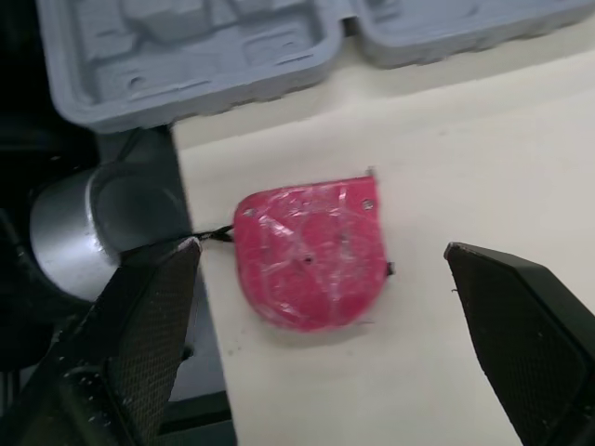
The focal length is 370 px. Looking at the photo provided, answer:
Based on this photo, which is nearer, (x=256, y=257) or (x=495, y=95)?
(x=256, y=257)

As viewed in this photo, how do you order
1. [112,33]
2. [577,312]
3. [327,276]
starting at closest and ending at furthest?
1. [577,312]
2. [327,276]
3. [112,33]

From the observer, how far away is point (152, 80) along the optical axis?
6.08 inches

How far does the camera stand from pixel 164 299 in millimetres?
72

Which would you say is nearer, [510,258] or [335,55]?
[510,258]

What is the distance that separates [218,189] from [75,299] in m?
0.13

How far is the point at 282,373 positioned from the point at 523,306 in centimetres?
10.1

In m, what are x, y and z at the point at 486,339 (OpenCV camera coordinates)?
(0.043, 0.026, 0.082)

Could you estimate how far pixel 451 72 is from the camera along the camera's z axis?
6.45 inches

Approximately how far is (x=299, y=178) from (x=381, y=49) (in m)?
0.06

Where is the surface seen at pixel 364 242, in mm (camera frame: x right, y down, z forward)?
(25, 6, 136)

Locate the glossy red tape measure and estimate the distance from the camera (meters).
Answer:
(310,260), 0.135 meters

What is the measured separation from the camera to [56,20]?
14.7cm

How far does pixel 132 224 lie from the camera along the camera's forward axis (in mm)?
228

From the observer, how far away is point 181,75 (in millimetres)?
156

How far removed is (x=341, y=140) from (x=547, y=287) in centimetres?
10.6

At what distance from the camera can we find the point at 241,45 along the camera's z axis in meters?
0.16

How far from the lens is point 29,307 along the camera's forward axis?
0.762 feet
